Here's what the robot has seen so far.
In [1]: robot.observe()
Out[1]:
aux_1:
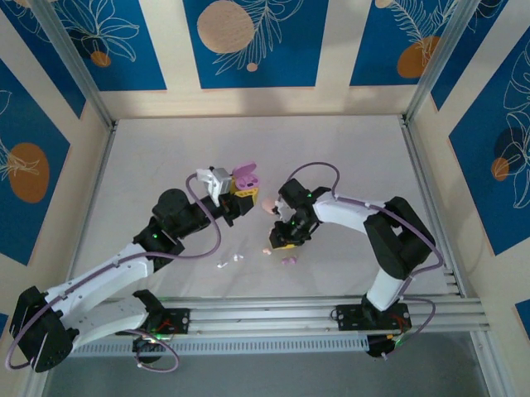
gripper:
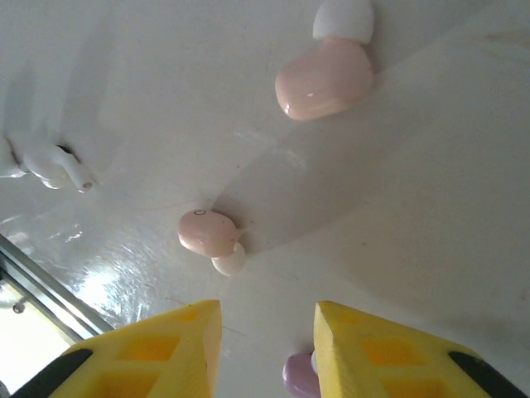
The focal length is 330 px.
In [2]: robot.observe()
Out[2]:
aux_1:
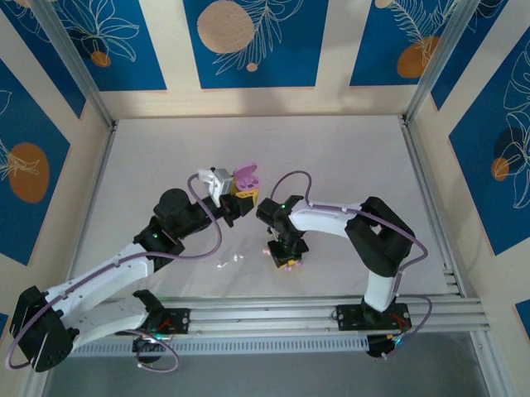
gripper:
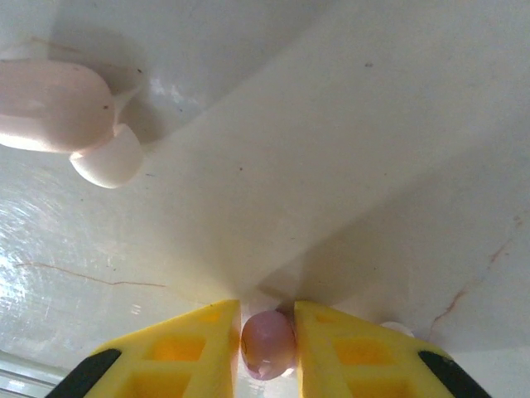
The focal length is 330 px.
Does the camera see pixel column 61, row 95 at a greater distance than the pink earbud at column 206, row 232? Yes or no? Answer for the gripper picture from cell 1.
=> yes
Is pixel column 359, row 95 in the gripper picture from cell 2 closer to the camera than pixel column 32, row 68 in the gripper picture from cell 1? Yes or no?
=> yes
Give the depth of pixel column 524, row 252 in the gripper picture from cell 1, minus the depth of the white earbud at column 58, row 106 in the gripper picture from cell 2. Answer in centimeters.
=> 2.3 centimeters
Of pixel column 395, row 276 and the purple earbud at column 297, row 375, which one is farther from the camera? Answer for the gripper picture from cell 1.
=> the purple earbud at column 297, row 375
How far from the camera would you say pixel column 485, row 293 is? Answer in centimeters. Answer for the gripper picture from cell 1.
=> 8.1 centimeters
